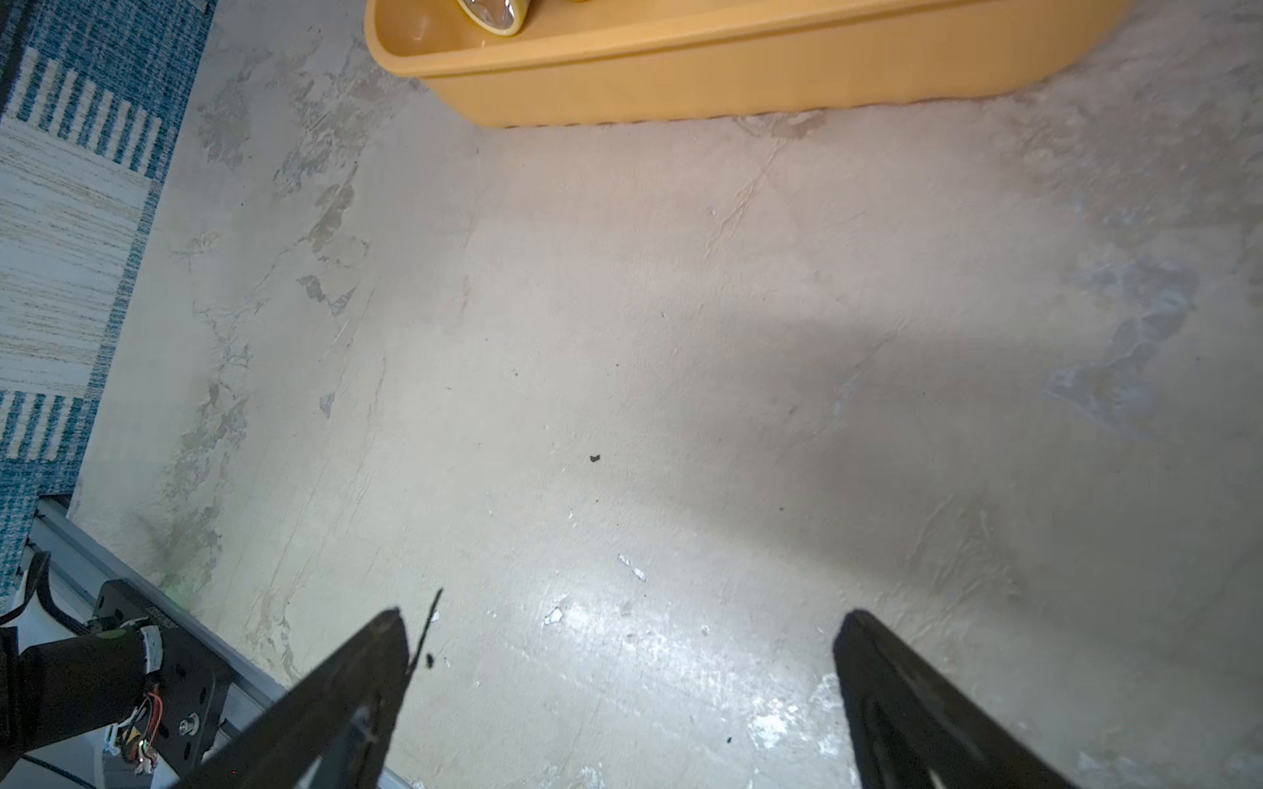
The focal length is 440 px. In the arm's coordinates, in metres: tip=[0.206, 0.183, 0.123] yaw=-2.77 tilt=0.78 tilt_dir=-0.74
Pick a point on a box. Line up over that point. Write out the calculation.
Box: pixel (683, 75)
Where the gripper would land: (728, 569)
Gap right in the picture ≈ -0.004 m
Gap up in the picture ≈ 0.202 m
Picture right, in the arm's axes = (cos(yaw), sin(yaw)) = (cos(-2.77), sin(-2.77)) = (-0.932, -0.363)
Picture up, in the arm's axes = (-sin(yaw), cos(yaw)) = (0.363, -0.932)
Move = gap right × picture right + gap up × picture up = -0.004 × (-0.932, -0.363) + 0.202 × (0.363, -0.932) = (0.077, -0.187) m
Goal = tip + move = (0.206, 0.183) + (0.077, -0.187) = (0.283, -0.004) m
Length of the move = √(0.077² + (-0.187)²) = 0.202 m
Lined up to begin with (within 0.02 m)? 0.202 ≥ 0.02, so no
